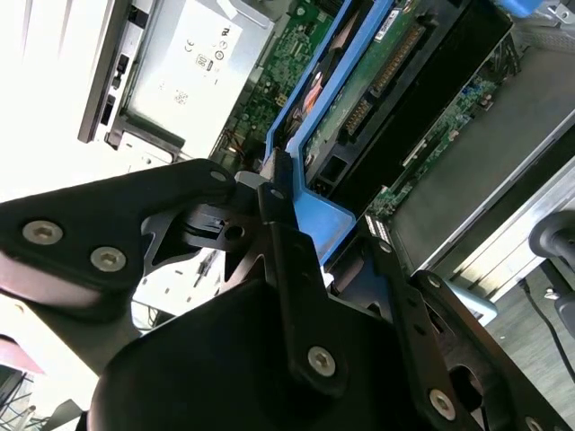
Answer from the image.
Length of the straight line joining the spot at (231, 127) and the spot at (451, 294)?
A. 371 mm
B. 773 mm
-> A
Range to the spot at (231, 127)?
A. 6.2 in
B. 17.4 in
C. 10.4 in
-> B
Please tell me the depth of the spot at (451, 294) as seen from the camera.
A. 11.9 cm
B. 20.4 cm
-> A
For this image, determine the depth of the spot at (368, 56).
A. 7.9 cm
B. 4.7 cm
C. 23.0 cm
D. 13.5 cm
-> D
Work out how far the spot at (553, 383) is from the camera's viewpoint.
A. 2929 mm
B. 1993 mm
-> B
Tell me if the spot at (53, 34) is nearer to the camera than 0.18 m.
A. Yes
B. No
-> B
